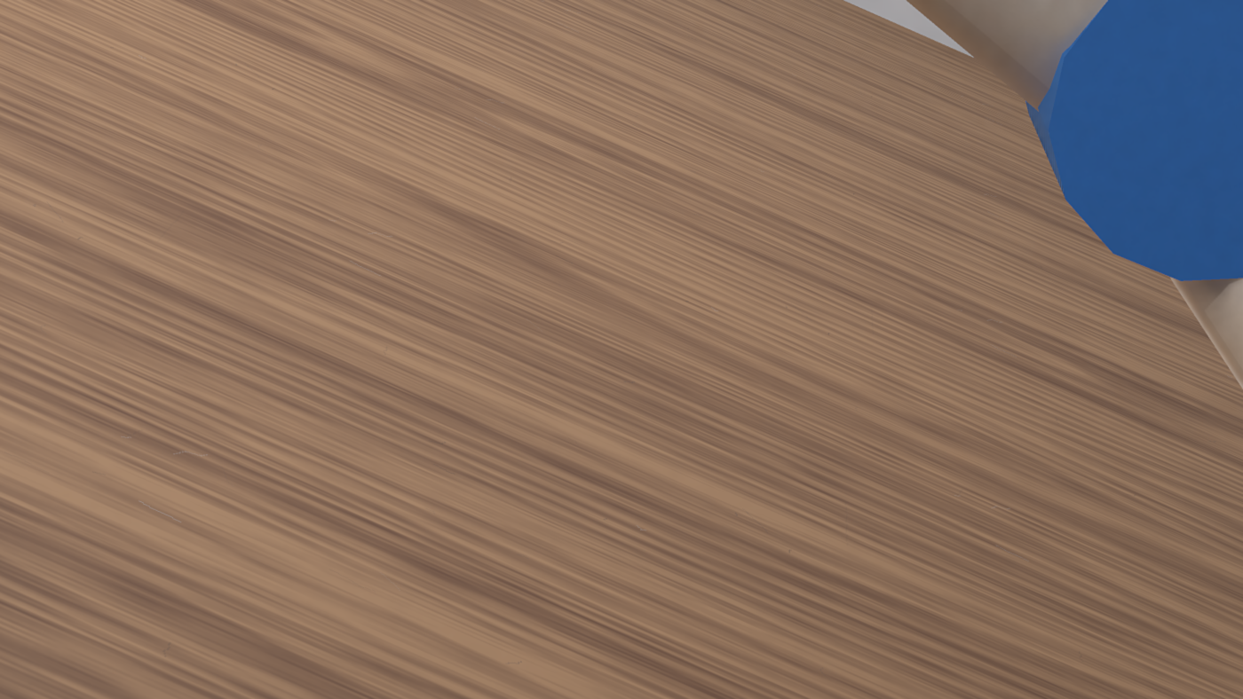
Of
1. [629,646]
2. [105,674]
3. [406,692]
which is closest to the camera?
[105,674]

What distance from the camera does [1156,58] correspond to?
0.50 metres

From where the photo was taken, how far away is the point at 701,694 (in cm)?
95.9

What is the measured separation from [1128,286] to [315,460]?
3.072 feet

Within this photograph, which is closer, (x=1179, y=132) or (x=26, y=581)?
(x=1179, y=132)

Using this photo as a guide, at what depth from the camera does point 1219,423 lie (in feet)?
5.21

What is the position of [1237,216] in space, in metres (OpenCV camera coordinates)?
(0.118, -0.025, 0.509)

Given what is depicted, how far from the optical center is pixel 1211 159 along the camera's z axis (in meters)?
0.51

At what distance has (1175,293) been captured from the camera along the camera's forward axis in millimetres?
1860

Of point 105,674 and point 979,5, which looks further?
point 105,674

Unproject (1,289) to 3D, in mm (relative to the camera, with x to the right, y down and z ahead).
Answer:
(-243, -23, 1038)

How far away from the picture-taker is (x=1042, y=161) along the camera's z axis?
82.45 inches

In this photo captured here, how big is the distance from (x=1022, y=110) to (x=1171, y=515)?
92.7 centimetres

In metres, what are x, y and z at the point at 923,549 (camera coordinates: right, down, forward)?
(0.136, 0.090, 1.188)

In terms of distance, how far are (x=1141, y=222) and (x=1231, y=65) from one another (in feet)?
0.11

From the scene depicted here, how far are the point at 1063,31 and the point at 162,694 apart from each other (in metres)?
0.41

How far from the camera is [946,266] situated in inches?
65.68

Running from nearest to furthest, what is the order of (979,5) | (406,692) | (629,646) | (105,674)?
(979,5) → (105,674) → (406,692) → (629,646)

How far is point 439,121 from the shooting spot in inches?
59.31

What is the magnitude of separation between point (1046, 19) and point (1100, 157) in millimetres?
29

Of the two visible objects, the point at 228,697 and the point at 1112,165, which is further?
the point at 228,697

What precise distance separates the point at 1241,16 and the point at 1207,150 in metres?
0.03

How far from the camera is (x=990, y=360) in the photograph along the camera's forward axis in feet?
4.96
